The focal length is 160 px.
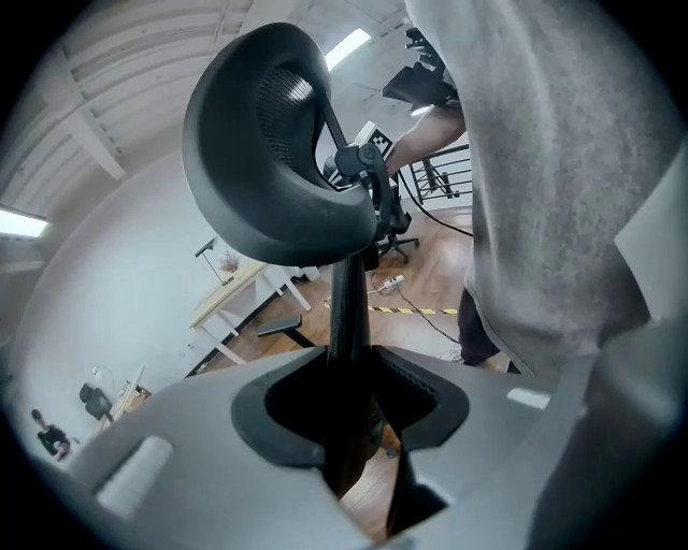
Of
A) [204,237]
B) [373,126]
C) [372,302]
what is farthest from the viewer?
[204,237]

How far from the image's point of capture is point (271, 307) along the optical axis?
2219 millimetres

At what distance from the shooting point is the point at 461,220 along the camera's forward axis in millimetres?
1874

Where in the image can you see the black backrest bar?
(346, 322)

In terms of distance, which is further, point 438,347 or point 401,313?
point 401,313

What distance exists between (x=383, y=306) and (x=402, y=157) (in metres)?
1.173

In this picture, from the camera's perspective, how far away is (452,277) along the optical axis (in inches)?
48.09

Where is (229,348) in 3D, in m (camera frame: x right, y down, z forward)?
(-1.556, 1.056, 1.781)

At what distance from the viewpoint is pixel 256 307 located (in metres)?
2.199

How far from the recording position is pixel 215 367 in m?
1.540

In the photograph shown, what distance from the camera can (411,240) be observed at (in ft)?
6.293

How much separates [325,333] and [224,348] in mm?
952

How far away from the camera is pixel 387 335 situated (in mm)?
1092

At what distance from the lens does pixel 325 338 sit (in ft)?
4.346

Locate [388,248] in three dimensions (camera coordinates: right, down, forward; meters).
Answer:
(0.549, -0.275, 2.015)

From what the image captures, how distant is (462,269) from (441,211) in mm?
1656

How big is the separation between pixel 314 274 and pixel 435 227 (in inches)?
74.08

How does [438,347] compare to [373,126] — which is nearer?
[373,126]
